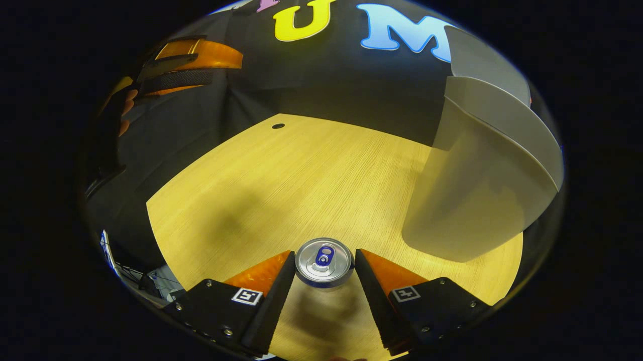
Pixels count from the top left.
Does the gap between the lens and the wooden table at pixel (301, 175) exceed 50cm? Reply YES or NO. NO
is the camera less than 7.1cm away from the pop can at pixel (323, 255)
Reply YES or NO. NO
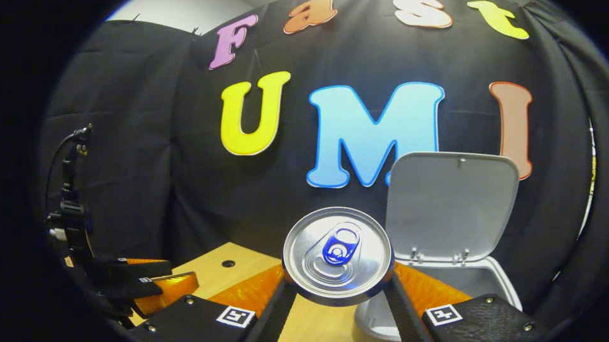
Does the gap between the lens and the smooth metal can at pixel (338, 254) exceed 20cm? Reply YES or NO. NO
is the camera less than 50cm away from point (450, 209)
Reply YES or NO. YES
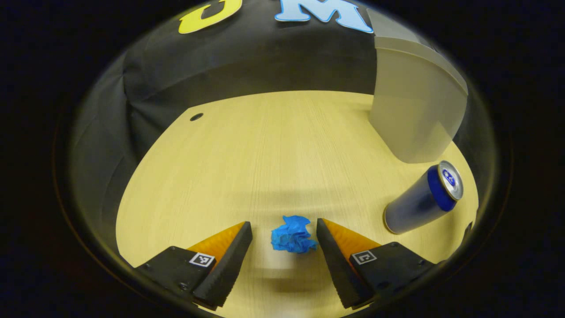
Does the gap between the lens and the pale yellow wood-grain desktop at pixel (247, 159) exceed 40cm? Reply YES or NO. NO
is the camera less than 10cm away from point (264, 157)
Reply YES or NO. NO
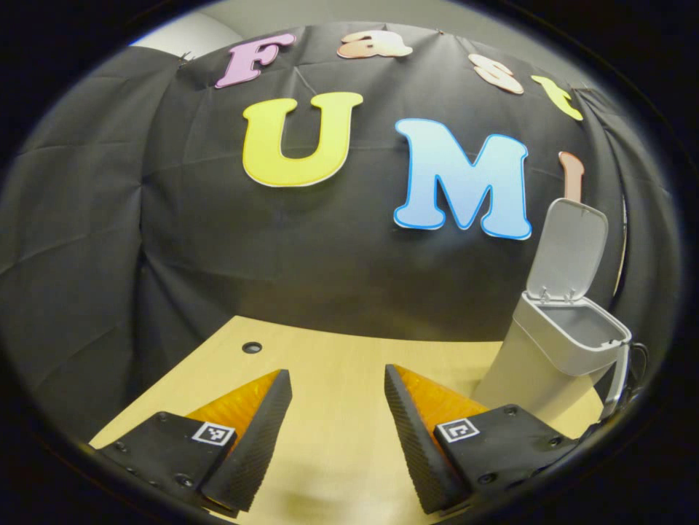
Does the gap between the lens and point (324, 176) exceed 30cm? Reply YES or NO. YES
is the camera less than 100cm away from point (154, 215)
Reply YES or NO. YES
